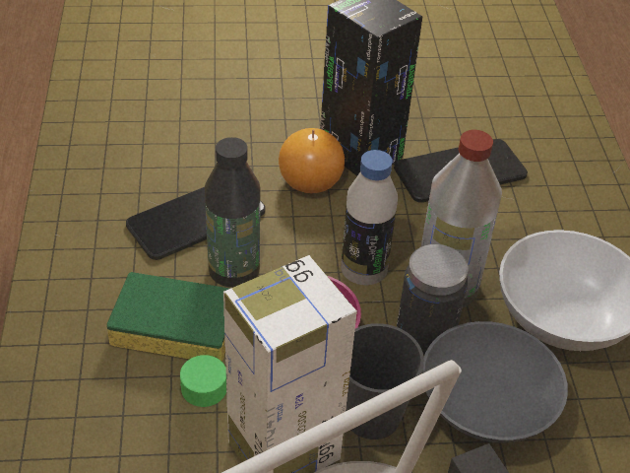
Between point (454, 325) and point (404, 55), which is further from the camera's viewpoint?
point (404, 55)

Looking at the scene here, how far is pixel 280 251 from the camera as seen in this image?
1.07m

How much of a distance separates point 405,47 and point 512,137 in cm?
23.6

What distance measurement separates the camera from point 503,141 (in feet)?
3.96

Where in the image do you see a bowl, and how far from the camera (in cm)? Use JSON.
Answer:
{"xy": [499, 381], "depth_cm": 95.6}

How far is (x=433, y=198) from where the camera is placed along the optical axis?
94.5cm

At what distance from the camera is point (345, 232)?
101.4 cm

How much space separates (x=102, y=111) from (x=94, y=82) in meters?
0.06

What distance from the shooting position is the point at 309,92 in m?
1.27

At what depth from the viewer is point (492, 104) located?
1.27 meters

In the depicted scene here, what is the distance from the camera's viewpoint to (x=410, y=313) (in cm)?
94.8

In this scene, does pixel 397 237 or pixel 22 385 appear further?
pixel 397 237

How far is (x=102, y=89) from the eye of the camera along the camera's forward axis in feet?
4.13

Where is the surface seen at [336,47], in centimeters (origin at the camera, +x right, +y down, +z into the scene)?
(2.3, -20.5, 108.0)

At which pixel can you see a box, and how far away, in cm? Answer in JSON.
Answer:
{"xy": [369, 76], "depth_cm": 105.7}

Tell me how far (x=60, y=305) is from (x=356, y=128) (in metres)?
0.38

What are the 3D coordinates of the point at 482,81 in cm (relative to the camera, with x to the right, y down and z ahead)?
(22.1, -20.4, 130.6)

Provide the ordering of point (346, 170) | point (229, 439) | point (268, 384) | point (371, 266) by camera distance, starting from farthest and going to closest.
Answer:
point (346, 170) → point (371, 266) → point (229, 439) → point (268, 384)

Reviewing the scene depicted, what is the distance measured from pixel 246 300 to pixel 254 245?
0.26 meters
